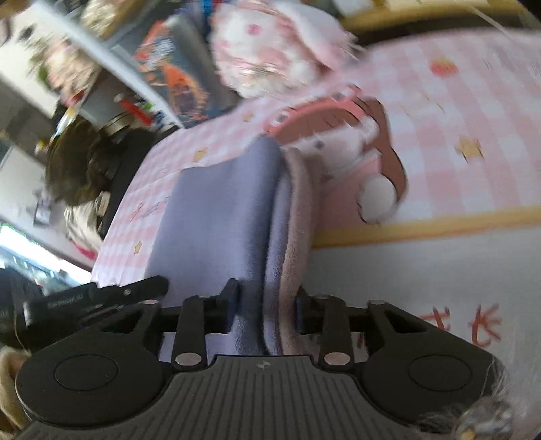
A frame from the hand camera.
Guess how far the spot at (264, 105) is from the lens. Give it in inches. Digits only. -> 14.9
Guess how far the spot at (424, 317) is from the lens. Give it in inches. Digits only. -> 5.1
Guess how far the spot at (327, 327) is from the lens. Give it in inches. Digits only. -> 2.9
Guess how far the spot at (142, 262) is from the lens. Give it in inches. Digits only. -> 15.3
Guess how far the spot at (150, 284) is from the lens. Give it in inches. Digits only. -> 7.5
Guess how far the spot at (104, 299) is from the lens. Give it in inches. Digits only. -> 6.5
